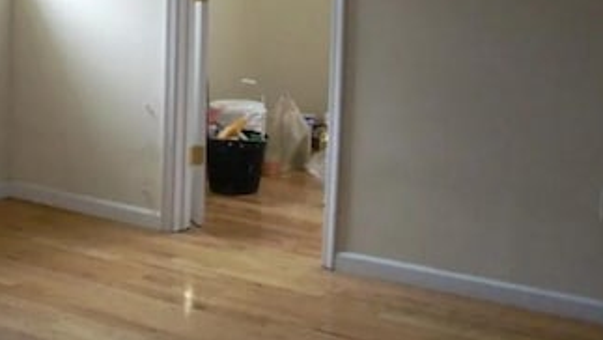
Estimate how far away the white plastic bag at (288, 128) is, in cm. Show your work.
Edges: (286, 94), (285, 171)
Actual size ≈ 39.4 cm
Apparent size = sqrt((286 - 285)^2 + (171 - 94)^2) = 77 px
Focal length ≈ 1230 px
Distance from the camera = focal length * actual size / apparent size = 1230 * 39.4 / 77 = 629.4 cm
